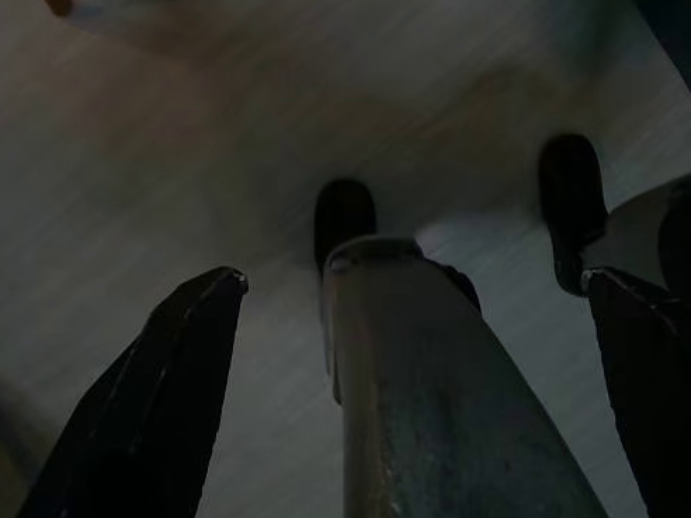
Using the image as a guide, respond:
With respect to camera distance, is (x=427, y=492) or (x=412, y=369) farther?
(x=412, y=369)

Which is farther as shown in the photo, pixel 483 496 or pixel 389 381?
pixel 389 381

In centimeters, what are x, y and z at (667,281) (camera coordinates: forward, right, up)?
(34.5, 20.1, -1.4)

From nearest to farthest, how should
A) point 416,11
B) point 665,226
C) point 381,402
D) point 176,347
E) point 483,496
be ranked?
1. point 176,347
2. point 483,496
3. point 381,402
4. point 665,226
5. point 416,11

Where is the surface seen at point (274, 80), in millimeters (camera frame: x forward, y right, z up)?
(598, -76, 191)

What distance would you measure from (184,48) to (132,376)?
1.897 feet

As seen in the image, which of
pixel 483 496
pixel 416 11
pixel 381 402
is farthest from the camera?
pixel 416 11

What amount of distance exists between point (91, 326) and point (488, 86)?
51.7 cm

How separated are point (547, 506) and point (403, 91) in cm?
53.2

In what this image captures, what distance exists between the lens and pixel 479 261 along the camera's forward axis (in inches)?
26.02

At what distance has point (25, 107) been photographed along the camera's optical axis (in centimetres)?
59.2

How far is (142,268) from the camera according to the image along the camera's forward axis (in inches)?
25.29

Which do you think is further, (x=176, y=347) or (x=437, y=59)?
(x=437, y=59)

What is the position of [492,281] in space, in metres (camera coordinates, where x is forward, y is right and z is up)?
(0.668, 0.173, -0.025)

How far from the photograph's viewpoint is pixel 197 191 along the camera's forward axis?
0.625 metres

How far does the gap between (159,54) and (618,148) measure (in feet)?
1.702

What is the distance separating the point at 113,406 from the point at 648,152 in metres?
0.695

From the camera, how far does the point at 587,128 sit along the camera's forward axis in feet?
2.054

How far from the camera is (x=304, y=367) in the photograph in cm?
68.2

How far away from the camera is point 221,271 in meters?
0.105

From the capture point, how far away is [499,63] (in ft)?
1.974

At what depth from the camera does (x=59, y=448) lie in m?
0.069

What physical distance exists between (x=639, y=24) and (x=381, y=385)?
2.004 feet
